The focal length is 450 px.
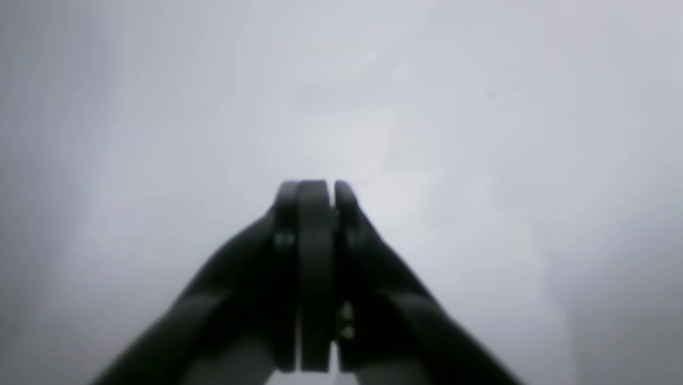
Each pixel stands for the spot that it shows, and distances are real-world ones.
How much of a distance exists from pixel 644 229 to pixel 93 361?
0.270 meters

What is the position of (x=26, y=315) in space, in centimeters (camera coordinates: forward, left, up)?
(17.5, 13.3, -5.2)

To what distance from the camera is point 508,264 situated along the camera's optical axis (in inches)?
8.65

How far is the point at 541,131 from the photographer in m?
0.242

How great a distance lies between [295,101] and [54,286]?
13.9cm

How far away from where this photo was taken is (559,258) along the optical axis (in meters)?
0.225

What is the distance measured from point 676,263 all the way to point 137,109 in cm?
27.9

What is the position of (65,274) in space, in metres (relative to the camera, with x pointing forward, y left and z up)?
(0.182, 0.120, -0.035)

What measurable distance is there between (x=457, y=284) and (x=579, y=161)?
3.69 inches

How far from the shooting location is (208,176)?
207mm

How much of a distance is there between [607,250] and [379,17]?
16.7 cm

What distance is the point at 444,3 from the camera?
0.255 metres

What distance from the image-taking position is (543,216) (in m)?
0.229

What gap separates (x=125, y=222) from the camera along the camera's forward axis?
0.194 meters

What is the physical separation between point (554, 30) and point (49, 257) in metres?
0.280

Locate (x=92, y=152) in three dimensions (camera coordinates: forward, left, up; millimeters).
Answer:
(200, 115, 18)

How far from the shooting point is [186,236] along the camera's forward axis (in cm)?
19.7

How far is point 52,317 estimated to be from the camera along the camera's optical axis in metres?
0.176
